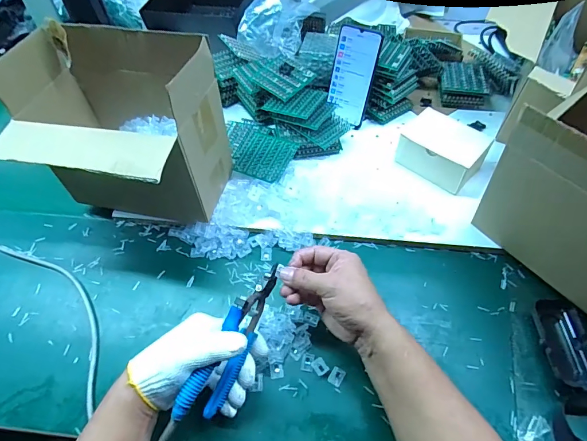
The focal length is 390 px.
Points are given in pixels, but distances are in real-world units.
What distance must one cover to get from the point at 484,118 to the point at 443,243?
1.015ft

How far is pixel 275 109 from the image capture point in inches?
25.75

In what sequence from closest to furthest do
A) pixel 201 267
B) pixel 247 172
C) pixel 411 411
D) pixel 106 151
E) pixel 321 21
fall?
pixel 411 411
pixel 106 151
pixel 201 267
pixel 247 172
pixel 321 21

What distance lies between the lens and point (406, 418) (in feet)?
1.30

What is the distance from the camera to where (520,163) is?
0.45m

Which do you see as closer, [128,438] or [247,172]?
[128,438]

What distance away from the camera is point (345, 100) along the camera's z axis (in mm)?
699

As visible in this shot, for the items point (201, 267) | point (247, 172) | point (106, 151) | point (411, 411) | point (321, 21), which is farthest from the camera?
point (321, 21)

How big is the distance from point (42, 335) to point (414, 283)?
0.51 metres

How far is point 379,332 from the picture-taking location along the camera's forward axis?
1.359 feet

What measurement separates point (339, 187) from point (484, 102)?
36.6 centimetres

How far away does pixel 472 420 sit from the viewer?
14.99 inches

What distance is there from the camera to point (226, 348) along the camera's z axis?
403mm

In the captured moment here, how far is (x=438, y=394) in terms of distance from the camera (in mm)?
392

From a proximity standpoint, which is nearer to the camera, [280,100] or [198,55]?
[198,55]

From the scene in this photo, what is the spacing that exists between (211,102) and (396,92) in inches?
13.44

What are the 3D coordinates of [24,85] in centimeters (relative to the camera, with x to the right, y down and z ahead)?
(-34.8, -17.5, 50.8)

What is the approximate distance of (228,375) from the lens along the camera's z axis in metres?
0.45

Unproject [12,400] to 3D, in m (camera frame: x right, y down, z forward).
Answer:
(-0.339, 0.217, 0.476)

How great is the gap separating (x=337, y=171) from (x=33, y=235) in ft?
1.62

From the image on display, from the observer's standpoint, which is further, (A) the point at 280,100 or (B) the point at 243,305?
(A) the point at 280,100

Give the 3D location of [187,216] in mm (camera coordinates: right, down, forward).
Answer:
(-163, -7, 599)

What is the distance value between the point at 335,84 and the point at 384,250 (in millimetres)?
318
